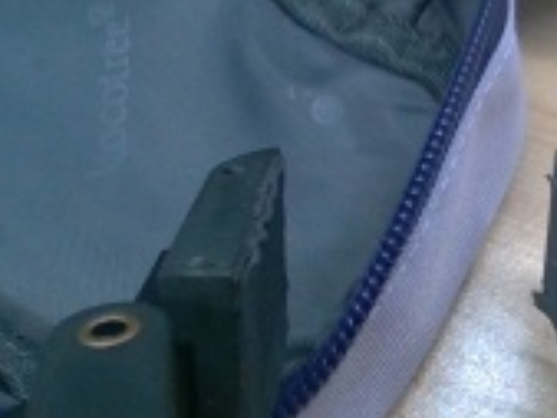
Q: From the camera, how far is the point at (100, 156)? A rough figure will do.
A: 140 mm, roughly.
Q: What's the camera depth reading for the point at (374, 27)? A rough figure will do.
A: It's about 132 mm away.
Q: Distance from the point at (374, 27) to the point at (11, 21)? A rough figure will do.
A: 87 mm or so.
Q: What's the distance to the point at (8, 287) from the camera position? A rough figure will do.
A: About 124 mm.
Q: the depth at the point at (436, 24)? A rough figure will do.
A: It's roughly 128 mm from the lens.
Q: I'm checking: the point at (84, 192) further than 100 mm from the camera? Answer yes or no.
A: yes
